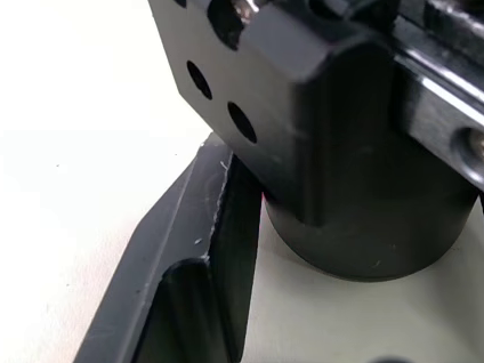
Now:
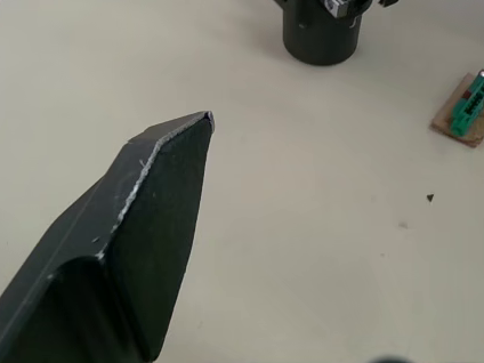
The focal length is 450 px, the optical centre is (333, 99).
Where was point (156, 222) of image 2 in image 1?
on the gripper
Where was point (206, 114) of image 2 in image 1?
on the gripper
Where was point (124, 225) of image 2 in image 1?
on the gripper
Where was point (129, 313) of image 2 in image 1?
on the gripper
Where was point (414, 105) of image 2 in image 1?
out of view
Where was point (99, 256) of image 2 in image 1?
on the gripper
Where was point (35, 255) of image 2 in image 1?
on the gripper
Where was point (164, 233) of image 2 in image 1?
on the gripper
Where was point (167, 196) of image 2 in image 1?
on the gripper
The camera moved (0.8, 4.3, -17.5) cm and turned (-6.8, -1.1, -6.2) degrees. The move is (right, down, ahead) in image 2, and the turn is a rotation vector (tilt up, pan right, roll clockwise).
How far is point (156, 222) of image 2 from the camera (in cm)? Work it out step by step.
Match in image 1: it moves with the camera, so can't triangulate
Depth by eye ~ 6.9 cm
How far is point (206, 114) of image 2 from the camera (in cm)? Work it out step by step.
Match in image 1: it moves with the camera, so can't triangulate
Depth by eye ~ 9.8 cm
